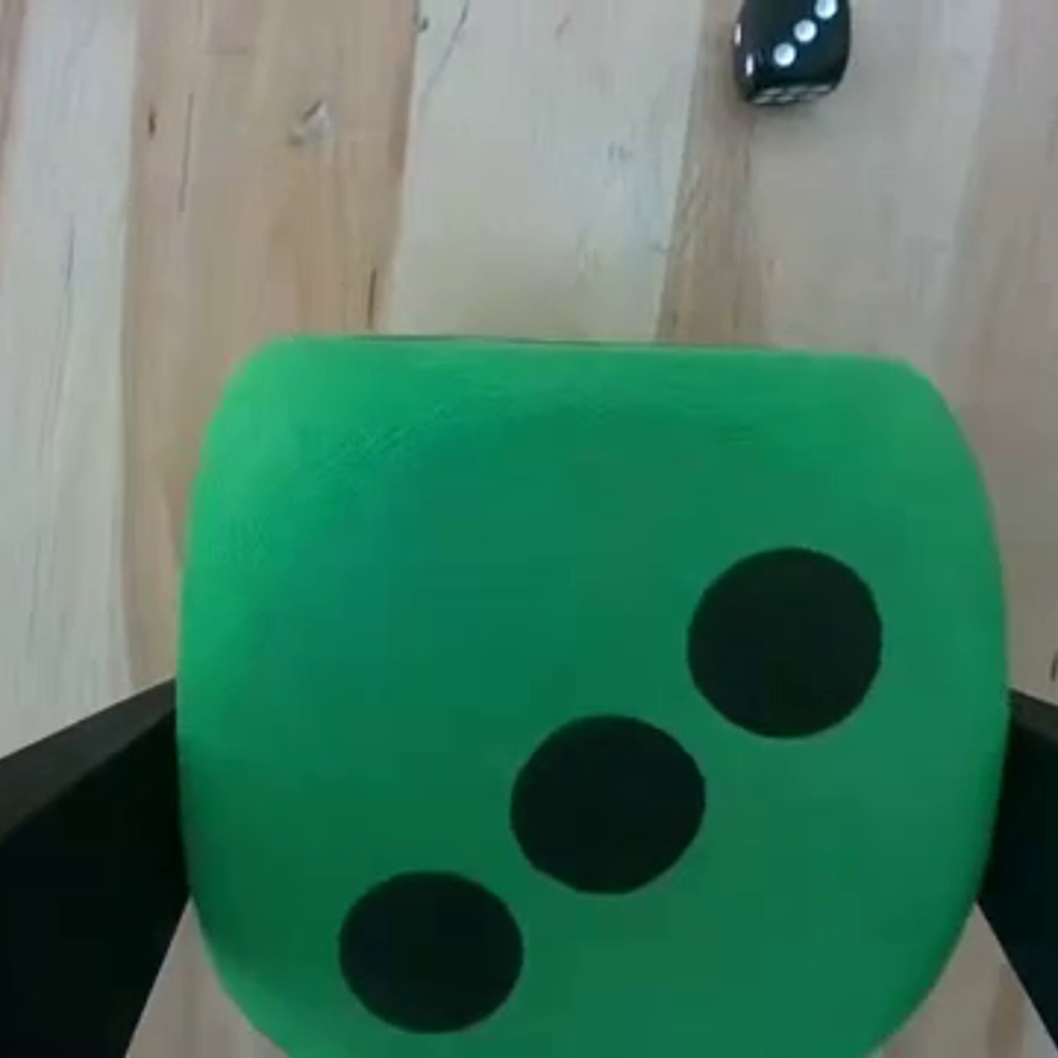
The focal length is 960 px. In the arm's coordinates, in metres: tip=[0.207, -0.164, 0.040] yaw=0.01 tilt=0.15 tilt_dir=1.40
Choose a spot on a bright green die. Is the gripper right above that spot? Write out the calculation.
Bright green die: at (595, 606)
Going straight down, the gripper lands at: (578, 703)
Gap right in the picture ≈ -0.002 m
Gap up in the picture ≈ 0.020 m
Picture right, in the arm's axes = (cos(yaw), sin(yaw)) = (cos(0.01), sin(0.01)) = (1.000, 0.010)
Picture up, in the arm's axes = (-sin(yaw), cos(yaw)) = (-0.010, 1.000)
Move = gap right × picture right + gap up × picture up = -0.002 × (1.000, 0.010) + 0.020 × (-0.010, 1.000) = (-0.002, 0.020) m
New position = tip + move = (0.207, -0.164) + (-0.002, 0.020) = (0.205, -0.144) m
Length of the move = √((-0.002)² + 0.020²) = 0.02010 m
Lined up (within 0.02 m)? 0.02010 ≥ 0.02, so no
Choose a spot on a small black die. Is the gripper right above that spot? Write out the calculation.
Small black die: at (780, 57)
Going straight down, the gripper lands at: (578, 703)
Gap right in the picture ≈ 0.033 m
Gap up in the picture ≈ 0.081 m
Picture right, in the arm's axes = (cos(yaw), sin(yaw)) = (cos(0.01), sin(0.01)) = (1.000, 0.010)
Picture up, in the arm's axes = (-sin(yaw), cos(yaw)) = (-0.010, 1.000)
Move = gap right × picture right + gap up × picture up = 0.033 × (1.000, 0.010) + 0.081 × (-0.010, 1.000) = (0.032, 0.081) m
New position = tip + move = (0.207, -0.164) + (0.032, 0.081) = (0.239, -0.083) m
Length of the move = √(0.032² + 0.081²) = 0.087 m
Lined up (within 0.02 m)? 0.087 ≥ 0.02, so no
